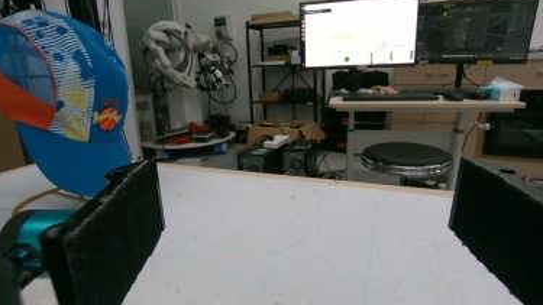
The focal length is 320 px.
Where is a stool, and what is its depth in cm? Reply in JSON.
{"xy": [407, 158], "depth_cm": 111.1}
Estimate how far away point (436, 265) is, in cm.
28.8
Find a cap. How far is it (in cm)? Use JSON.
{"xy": [60, 97], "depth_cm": 34.8}
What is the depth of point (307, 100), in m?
3.13
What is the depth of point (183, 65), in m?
2.72
